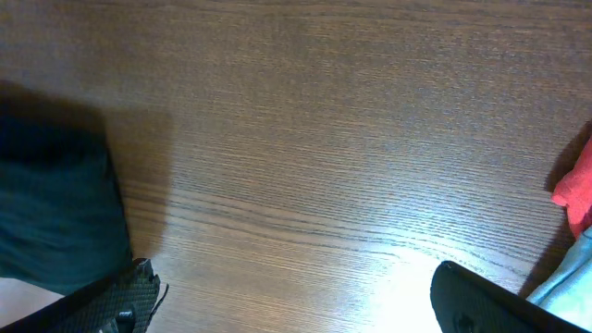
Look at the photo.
i need the depth for point (79,171)
In cm, please. Digits only. 21.5
Estimate depth: point (550,151). In cm, please. Digits only. 19.5
If I'm looking through this camera, how far away is point (305,282) (cm)? Digits only. 26.0
